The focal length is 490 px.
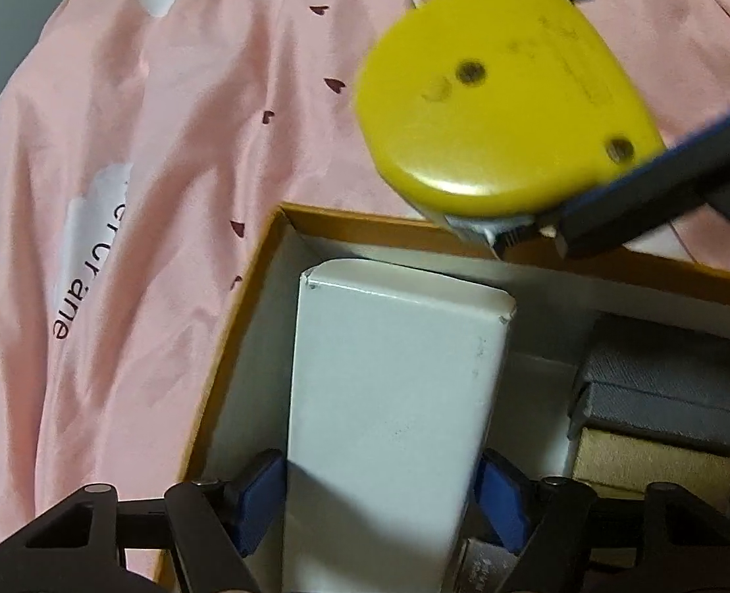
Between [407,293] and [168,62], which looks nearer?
[407,293]

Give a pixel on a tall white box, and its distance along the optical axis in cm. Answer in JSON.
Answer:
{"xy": [399, 404], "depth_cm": 11.4}

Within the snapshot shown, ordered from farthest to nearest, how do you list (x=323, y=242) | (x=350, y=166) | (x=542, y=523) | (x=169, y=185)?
1. (x=169, y=185)
2. (x=350, y=166)
3. (x=323, y=242)
4. (x=542, y=523)

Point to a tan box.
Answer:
[652, 463]

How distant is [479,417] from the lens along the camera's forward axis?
10.9 cm

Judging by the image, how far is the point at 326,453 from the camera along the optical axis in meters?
0.122

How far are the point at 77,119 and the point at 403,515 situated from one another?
1.377 feet

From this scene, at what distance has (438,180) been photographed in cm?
8.2

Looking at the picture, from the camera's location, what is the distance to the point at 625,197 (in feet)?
0.218

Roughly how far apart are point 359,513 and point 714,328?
11.3 cm

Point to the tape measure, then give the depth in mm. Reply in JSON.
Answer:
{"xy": [501, 101], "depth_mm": 78}

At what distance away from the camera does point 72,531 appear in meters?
0.074

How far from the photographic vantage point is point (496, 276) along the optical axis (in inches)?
5.23

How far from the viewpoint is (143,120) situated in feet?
1.089

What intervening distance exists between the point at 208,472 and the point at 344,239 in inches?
2.98

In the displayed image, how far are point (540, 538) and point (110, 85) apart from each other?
45.7cm

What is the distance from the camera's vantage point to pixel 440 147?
0.269ft

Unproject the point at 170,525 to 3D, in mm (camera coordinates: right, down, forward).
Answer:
(-37, 42, 79)

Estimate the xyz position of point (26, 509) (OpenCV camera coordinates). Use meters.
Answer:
(-0.260, 0.153, 0.280)

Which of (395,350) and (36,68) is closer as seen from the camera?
(395,350)

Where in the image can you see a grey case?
(682, 391)
